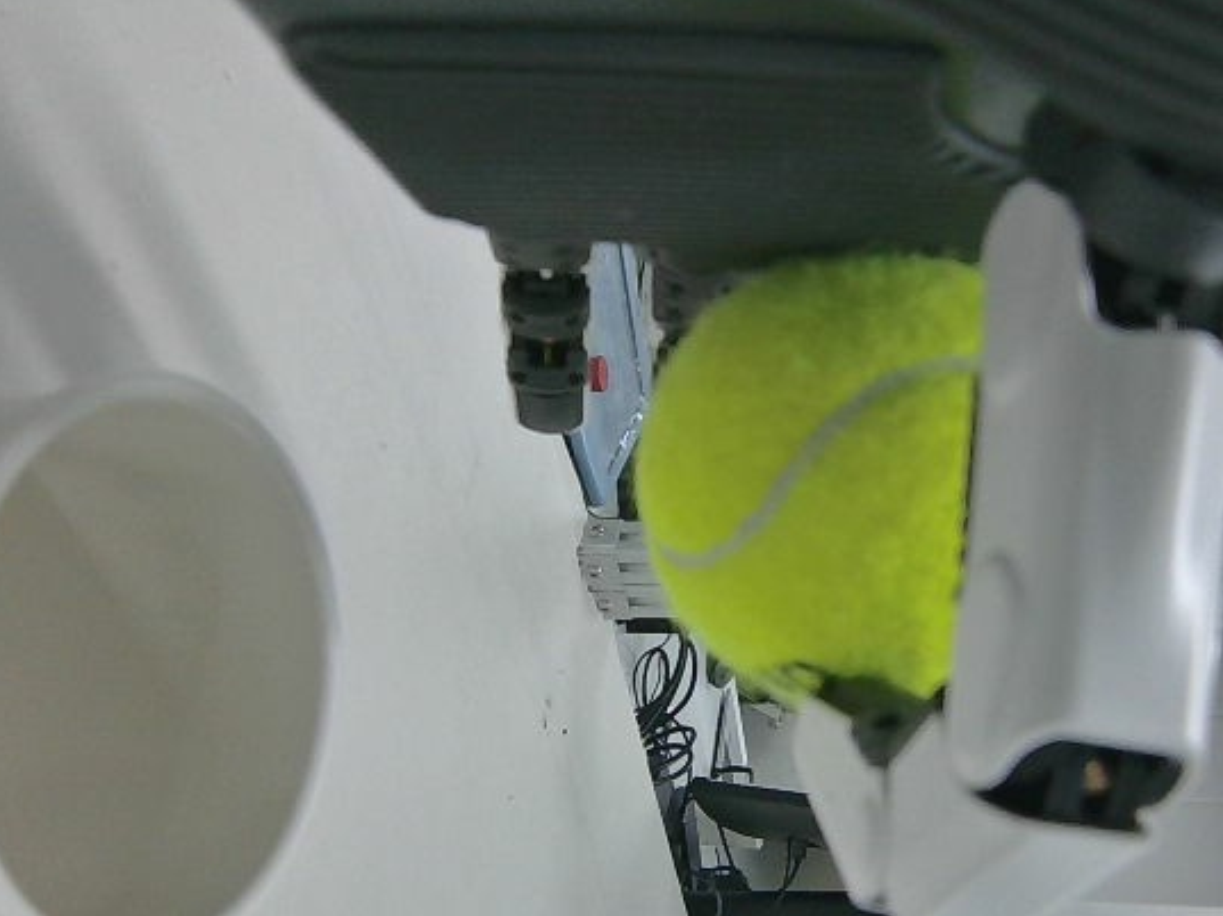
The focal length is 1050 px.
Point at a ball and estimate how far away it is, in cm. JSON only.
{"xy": [818, 477], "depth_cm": 8.7}
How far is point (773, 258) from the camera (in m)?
0.10
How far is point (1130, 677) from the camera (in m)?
0.07
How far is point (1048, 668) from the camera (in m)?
0.07
